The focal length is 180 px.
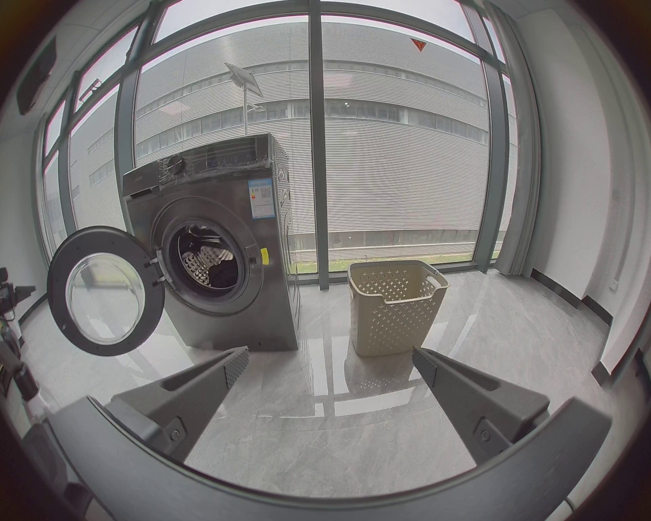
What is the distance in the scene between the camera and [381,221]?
117.8 centimetres

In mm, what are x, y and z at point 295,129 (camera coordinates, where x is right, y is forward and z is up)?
(-187, 911, 800)

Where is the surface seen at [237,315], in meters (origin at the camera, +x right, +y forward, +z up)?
(-0.344, 0.623, -0.214)

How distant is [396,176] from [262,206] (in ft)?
3.143

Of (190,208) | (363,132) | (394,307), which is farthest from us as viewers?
(363,132)

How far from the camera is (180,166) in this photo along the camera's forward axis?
385mm

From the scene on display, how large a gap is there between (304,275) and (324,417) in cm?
93.0

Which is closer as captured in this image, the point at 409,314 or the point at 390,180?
the point at 409,314

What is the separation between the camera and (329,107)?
0.833 meters

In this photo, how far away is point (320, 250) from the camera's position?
3.585ft

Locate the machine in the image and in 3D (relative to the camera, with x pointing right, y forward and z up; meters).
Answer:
(218, 257), at (-0.382, 0.568, 0.012)

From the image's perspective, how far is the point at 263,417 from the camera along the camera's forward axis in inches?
18.25

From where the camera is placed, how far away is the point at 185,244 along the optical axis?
0.518 metres

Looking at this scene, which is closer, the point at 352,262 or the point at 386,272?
the point at 386,272

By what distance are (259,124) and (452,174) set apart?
4.527 ft

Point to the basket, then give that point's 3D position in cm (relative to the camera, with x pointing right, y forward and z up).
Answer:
[396, 305], at (23.9, 56.8, -15.1)

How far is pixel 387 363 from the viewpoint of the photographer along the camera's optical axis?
66.1 centimetres

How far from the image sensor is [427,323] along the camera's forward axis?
63.3 cm

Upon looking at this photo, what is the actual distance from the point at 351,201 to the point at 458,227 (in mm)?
971
